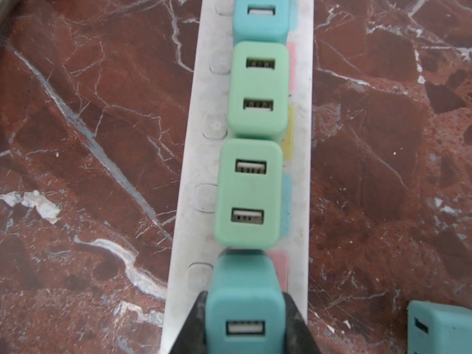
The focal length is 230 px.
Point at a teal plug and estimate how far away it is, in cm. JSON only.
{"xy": [244, 303], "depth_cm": 7.2}
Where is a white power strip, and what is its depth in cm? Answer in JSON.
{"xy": [197, 249], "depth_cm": 12.2}
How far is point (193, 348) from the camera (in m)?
0.066
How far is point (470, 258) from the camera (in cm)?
15.4
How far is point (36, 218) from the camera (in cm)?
16.4
